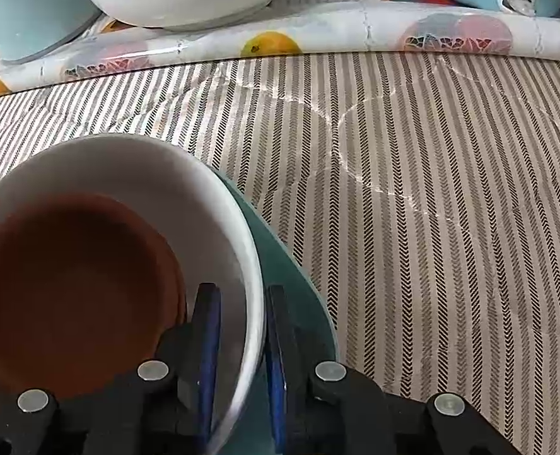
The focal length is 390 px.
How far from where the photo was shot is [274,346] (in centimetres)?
8.8

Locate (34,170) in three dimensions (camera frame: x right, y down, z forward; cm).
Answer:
(-8.9, -2.0, 12.0)

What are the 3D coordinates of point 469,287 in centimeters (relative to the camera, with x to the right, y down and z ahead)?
(8.5, 2.8, 15.8)

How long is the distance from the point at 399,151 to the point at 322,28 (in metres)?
0.095

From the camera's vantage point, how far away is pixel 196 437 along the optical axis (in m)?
0.066

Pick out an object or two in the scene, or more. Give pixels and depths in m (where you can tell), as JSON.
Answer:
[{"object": "brown bowl", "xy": [70, 291], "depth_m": 0.118}, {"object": "teal dish", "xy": [286, 264]}, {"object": "rolled fruit-print mat", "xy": [297, 39], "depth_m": 0.223}]

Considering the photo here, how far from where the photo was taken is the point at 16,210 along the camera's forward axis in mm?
112

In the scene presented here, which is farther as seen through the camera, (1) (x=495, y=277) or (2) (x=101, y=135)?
(1) (x=495, y=277)

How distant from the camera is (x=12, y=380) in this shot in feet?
0.307

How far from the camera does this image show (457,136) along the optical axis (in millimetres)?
195

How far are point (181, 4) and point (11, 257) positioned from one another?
184mm

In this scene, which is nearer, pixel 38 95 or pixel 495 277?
pixel 495 277

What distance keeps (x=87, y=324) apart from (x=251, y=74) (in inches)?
7.20

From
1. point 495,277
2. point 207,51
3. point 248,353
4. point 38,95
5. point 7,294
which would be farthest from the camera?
point 38,95

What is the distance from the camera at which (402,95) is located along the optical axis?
0.212 metres

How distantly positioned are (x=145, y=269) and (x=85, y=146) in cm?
4.9

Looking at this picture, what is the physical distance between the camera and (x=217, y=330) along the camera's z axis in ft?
0.317

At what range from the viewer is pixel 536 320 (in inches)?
5.70
